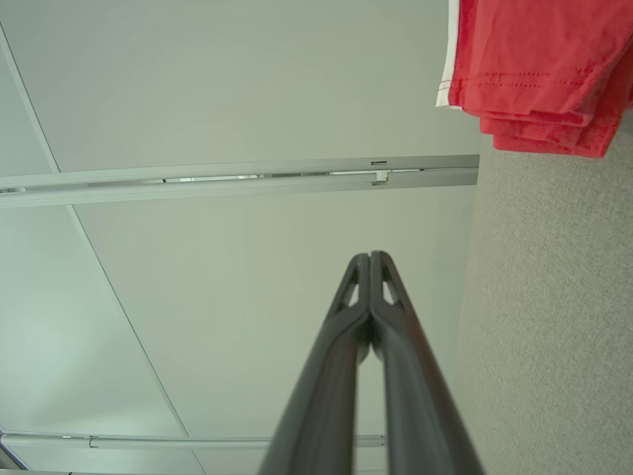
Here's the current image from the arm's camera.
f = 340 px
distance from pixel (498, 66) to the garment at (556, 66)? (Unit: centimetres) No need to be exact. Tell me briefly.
Approximately 3 cm.

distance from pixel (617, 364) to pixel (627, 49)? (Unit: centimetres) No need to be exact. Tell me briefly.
Approximately 15 cm.

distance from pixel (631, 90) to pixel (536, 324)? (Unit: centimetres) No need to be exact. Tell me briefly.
Approximately 17 cm.

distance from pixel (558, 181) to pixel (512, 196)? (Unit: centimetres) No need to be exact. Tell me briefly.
Approximately 6 cm.

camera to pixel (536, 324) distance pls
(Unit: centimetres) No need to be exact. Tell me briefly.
Estimated at 23 cm.

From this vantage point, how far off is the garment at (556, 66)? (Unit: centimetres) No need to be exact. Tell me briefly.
Maybe 11 cm.

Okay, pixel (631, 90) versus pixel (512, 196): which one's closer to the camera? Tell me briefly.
Pixel (631, 90) is closer to the camera.

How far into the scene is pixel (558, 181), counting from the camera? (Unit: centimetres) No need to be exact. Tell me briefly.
That's 19 cm.

